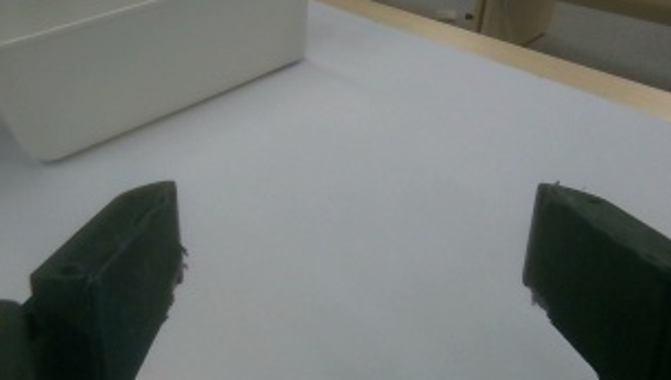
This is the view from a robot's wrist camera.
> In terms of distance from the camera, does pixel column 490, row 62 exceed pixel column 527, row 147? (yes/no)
Yes
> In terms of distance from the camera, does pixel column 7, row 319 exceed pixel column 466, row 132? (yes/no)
No
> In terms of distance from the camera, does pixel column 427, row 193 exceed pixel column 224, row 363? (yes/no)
Yes
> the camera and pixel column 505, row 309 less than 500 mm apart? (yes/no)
Yes
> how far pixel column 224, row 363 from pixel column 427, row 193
Approximately 162 mm
